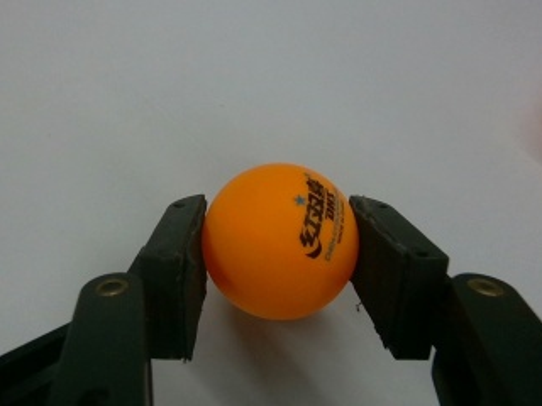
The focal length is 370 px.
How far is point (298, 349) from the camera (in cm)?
11.9
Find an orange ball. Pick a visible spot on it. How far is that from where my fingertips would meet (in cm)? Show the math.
Where the fingertips would meet: pixel (275, 224), depth ≈ 11.2 cm
Orange ball: pixel (280, 241), depth ≈ 6.6 cm
Forward = object depth - fingertip depth = 6.6 - 11.2 = -4.6 cm
Right of the fingertips ≈ -0.3 cm
Down from the fingertips ≈ 0.0 cm
Distance = √(forward² + right² + down²) = √((-4.6)² + (-0.3)² + 0.0²) = 4.6 cm
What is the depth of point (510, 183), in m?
0.154
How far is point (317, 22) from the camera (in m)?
0.187
